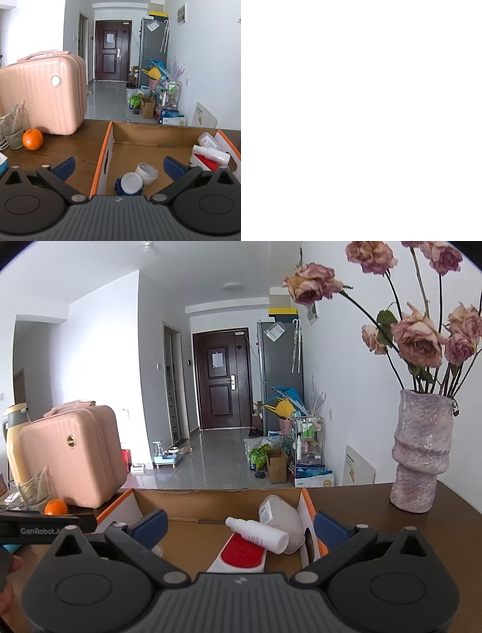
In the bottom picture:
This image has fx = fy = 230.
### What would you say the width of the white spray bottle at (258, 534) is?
around 2.7 cm

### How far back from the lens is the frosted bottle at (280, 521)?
around 30.0 cm

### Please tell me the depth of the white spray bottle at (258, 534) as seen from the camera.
around 26.8 cm

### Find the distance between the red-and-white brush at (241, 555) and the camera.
around 24.6 cm

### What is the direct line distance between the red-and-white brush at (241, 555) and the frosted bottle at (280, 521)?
around 8.1 cm

